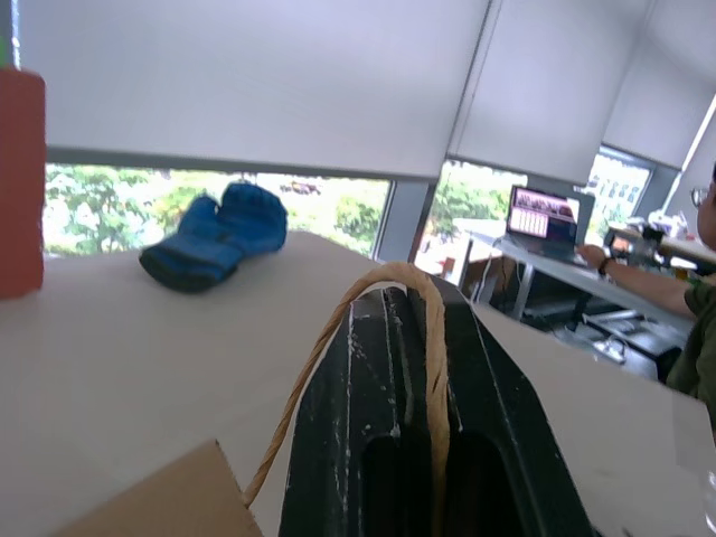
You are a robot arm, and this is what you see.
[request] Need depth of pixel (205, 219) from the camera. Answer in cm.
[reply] 72.1 centimeters
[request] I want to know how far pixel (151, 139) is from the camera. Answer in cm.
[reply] 72.0 centimeters
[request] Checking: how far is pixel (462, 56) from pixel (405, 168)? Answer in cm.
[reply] 32.5 centimeters
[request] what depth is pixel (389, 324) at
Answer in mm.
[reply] 73 millimeters
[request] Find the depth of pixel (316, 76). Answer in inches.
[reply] 35.3 inches
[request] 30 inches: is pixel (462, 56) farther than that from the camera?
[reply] Yes
